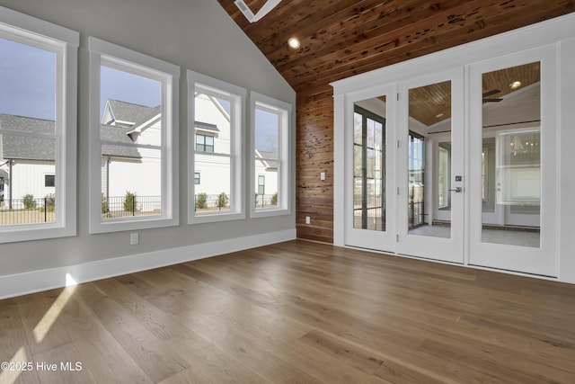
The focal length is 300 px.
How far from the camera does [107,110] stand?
318 centimetres

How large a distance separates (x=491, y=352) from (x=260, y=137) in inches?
158

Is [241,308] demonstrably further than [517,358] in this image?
Yes

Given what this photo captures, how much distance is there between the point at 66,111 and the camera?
9.23ft

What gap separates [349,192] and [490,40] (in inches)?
101

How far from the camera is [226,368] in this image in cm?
156

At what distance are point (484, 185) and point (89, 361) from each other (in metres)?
4.01

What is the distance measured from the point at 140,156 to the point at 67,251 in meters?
1.23

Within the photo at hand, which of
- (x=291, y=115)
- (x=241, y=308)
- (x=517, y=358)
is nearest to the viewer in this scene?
(x=517, y=358)

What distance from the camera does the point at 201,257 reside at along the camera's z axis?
3.92 m

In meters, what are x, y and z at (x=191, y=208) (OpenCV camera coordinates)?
(-1.24, 0.21, 3.82)

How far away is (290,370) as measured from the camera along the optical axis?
154cm

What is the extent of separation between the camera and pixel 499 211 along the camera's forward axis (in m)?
3.42

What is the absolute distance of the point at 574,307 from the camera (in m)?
2.37

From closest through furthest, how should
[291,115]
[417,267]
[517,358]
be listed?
[517,358] < [417,267] < [291,115]

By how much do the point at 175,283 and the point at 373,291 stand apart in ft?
6.24

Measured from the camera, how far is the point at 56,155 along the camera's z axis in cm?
285

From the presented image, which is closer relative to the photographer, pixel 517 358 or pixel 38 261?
pixel 517 358

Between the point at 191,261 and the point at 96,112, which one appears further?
the point at 191,261

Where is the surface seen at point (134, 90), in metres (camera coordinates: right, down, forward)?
(-1.77, -1.17, 3.41)

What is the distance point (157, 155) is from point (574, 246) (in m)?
4.58

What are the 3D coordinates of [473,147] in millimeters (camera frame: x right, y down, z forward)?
(2210, -535, 3520)

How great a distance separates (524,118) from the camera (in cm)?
325
